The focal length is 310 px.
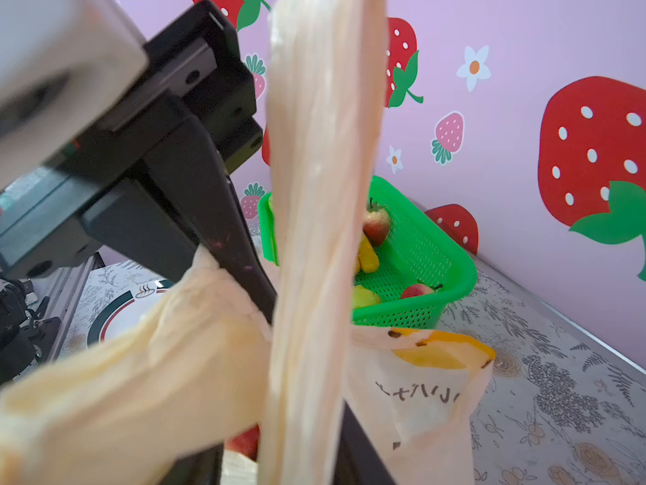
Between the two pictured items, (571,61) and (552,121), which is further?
(552,121)

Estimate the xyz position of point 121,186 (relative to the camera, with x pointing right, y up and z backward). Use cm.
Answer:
(-5.9, 1.5, -8.2)

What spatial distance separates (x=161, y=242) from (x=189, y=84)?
0.053 meters

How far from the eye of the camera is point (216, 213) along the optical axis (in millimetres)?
93

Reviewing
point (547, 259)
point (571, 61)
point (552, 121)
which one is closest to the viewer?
point (571, 61)

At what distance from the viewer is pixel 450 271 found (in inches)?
18.03

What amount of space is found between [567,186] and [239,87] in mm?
491

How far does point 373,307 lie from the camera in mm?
379

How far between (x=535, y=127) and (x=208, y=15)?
51.2 centimetres

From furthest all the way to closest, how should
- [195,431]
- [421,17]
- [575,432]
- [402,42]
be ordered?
[402,42], [421,17], [575,432], [195,431]

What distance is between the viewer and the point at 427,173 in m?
0.692

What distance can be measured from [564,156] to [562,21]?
153 millimetres

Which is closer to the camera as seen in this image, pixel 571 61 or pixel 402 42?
pixel 571 61

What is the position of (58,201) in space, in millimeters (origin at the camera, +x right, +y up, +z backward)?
(-76, 11, -78)

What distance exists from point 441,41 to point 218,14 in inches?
23.38

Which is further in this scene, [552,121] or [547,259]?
[547,259]

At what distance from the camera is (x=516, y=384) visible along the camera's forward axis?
41.1 centimetres

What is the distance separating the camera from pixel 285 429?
6.7 cm

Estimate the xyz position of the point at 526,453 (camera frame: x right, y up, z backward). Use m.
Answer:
(0.195, -0.193, -0.353)

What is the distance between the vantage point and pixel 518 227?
542 millimetres

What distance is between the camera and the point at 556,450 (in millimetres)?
356

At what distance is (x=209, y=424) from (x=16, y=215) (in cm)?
7.7

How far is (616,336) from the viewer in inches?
18.22
